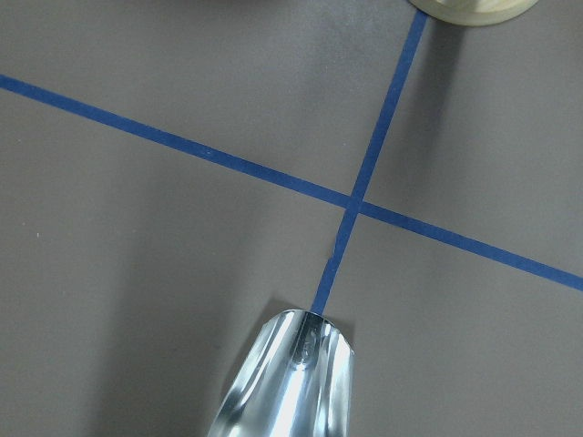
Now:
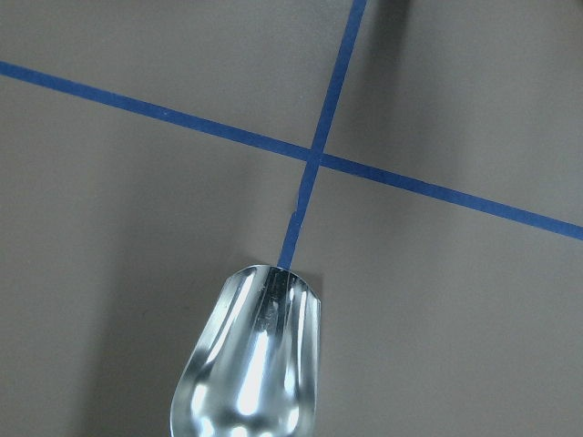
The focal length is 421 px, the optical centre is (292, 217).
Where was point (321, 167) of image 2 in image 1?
[359, 215]
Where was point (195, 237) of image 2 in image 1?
[231, 277]
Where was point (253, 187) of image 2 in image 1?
[292, 230]
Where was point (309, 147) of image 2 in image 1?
[349, 194]
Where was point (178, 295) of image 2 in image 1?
[211, 333]
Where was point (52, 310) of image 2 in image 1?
[87, 341]
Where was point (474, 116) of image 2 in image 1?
[514, 173]
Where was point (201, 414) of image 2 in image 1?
out of view
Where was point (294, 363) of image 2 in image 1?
[325, 409]
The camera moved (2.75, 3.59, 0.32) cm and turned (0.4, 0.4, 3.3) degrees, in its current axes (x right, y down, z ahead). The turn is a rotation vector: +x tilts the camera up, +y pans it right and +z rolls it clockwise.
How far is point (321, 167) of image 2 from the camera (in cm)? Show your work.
Same point in image 1: (359, 215)
Lens distortion: small
Corrected for the turn = (359, 215) rotated by (-0.4, -0.4, -3.3) degrees = (356, 214)
Parallax in y = 214 - 167 = 47 px
Pixels from centre = 214 - 217 = -3 px
Depth = (focal length * move down - pixels from centre * move ahead) / parallax = (421 * 3.59 - (-3) * 0.32) / 47 = (1511.39 - (-0.96)) / 47 = 1512.35 / 47 = 32.2 cm
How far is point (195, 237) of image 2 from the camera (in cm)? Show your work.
Same point in image 1: (231, 277)
Lens distortion: small
Corrected for the turn = (231, 277) rotated by (-0.4, -0.4, -3.3) degrees = (232, 284)
Parallax in y = 284 - 237 = 47 px
Pixels from centre = 284 - 217 = 67 px
Depth = (focal length * move down - pixels from centre * move ahead) / parallax = (421 * 3.59 - 67 * 0.32) / 47 = (1511.39 - 21.44) / 47 = 1489.95 / 47 = 31.7 cm
